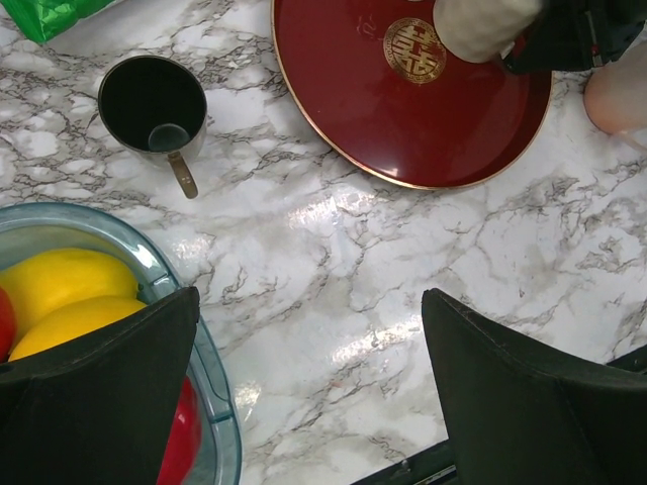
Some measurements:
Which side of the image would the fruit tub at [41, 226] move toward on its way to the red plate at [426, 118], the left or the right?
right
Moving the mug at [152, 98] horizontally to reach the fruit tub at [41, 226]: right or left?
left
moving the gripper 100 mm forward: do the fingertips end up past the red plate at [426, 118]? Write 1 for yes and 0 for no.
0
